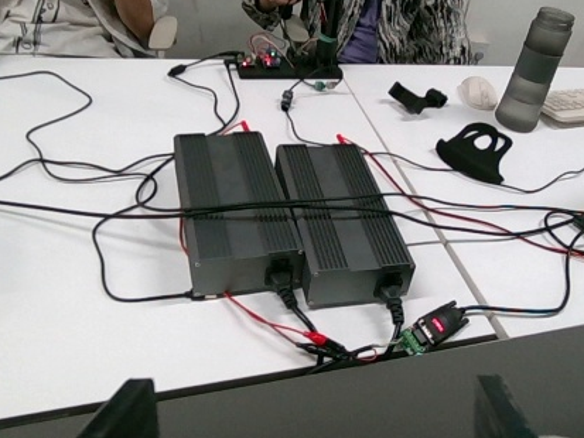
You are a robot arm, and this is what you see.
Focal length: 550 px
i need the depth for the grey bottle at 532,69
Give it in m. 0.909 m.
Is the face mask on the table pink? No, the face mask on the table is black.
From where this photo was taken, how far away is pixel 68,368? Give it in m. 0.540 m.
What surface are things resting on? A white tabletop
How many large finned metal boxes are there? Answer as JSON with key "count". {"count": 2}
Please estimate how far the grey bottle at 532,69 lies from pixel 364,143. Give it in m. 0.330 m.
